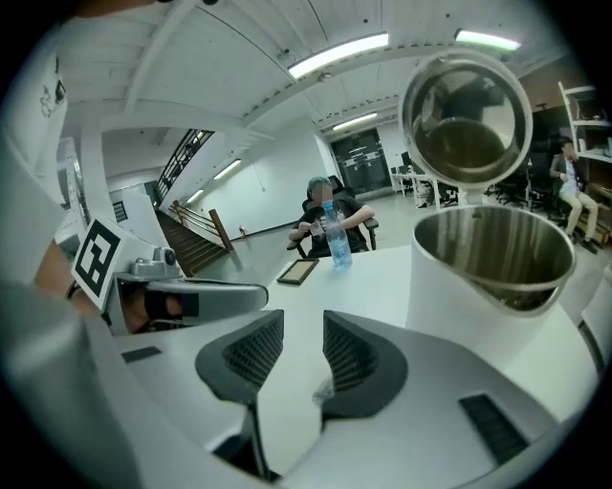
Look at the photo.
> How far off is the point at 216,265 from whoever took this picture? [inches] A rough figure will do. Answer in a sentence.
The point at 216,265 is at a depth of 122 inches.
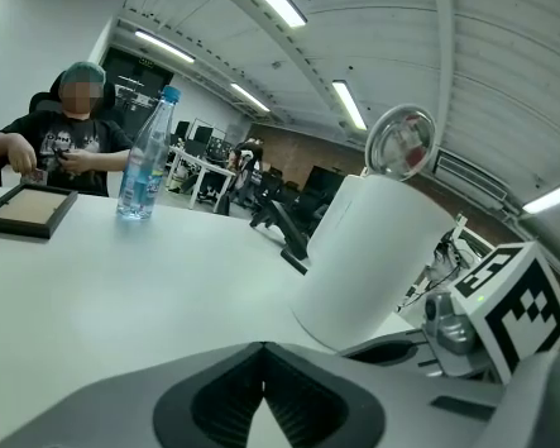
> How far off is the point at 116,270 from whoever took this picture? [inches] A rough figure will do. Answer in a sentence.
The point at 116,270 is at a depth of 7 inches.
